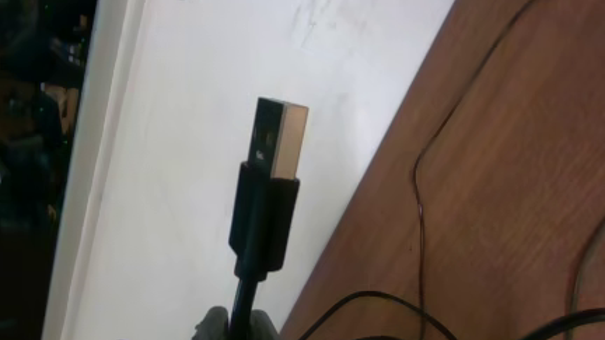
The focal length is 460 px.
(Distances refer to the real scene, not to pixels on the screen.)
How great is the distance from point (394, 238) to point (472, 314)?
133 millimetres

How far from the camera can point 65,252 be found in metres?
0.523

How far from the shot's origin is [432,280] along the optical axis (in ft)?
1.894

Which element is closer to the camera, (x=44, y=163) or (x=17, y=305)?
(x=17, y=305)

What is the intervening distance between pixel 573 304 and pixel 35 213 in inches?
94.38

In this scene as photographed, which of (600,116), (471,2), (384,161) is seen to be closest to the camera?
(600,116)

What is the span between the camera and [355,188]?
0.686 m

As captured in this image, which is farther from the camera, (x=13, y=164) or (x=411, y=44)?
(x=13, y=164)

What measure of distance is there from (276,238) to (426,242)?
1.720 feet

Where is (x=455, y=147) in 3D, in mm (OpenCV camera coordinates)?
(177, -27, 561)

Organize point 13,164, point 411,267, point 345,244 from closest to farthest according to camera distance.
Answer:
point 411,267, point 345,244, point 13,164

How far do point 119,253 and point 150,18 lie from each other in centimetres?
29.1

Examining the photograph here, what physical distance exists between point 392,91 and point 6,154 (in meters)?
2.203

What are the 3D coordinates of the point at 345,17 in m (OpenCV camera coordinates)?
(0.046, -0.168, 0.508)

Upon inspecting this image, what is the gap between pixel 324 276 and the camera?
2.393 ft

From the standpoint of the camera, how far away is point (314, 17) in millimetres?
488

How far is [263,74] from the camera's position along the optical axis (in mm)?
496

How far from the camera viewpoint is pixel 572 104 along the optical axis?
1.529 feet

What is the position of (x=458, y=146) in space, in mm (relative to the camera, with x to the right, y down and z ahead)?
(180, -28, 558)

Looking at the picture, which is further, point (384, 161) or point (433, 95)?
point (384, 161)

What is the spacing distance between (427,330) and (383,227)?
0.140 metres

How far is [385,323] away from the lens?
2.061 feet

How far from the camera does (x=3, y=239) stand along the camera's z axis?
4.157ft
